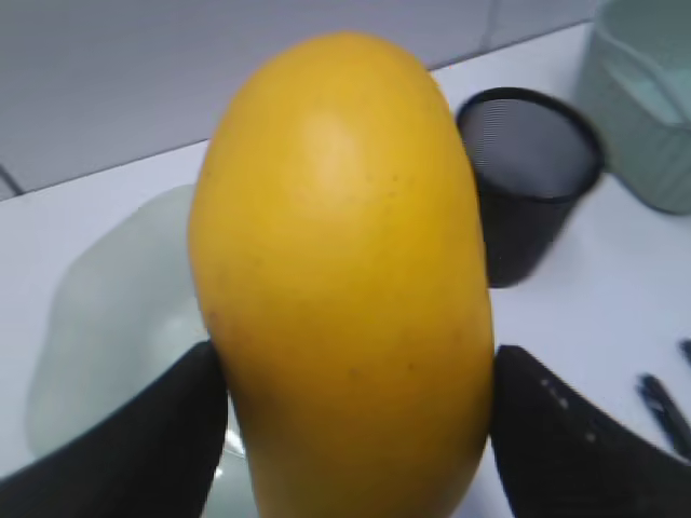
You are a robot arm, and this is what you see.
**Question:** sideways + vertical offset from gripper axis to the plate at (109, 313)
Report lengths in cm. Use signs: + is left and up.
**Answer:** (+12.9, -6.2)

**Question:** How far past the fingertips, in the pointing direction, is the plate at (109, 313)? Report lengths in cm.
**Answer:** 15.1

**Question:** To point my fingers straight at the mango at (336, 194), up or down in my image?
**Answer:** up

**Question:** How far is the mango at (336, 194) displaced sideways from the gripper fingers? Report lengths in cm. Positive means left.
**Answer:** +0.4

